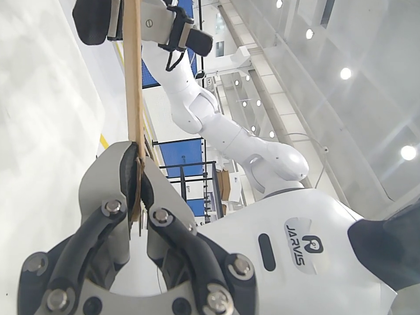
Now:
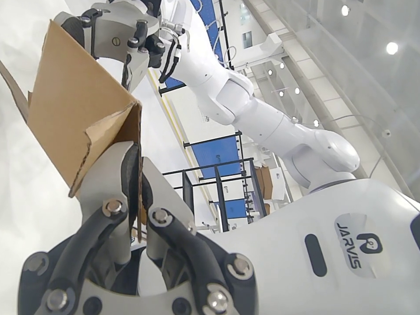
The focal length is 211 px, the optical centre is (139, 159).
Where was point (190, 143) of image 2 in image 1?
[158, 142]
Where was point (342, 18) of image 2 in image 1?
[306, 41]
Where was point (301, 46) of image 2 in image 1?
[267, 62]
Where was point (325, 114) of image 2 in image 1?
[280, 126]
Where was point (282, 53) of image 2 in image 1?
[249, 66]
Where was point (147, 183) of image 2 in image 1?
[149, 183]
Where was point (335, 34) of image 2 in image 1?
[297, 55]
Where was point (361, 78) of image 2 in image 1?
[315, 97]
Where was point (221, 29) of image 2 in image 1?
hidden
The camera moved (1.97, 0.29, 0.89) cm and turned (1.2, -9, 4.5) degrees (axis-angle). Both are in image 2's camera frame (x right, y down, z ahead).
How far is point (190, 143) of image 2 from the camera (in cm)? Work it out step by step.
Match in image 1: (158, 142)
Lens distortion: small
With the camera's turn undone = (158, 142) rotated by (-1.2, 9, -4.5) degrees = (191, 143)
Disparity in x = 191 - 190 = 1 px, too small to triangulate
Estimated depth ≈ 395.9 cm
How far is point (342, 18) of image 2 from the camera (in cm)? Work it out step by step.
Match in image 1: (306, 41)
Lens distortion: too large to triangulate
Estimated depth ≈ 338.1 cm
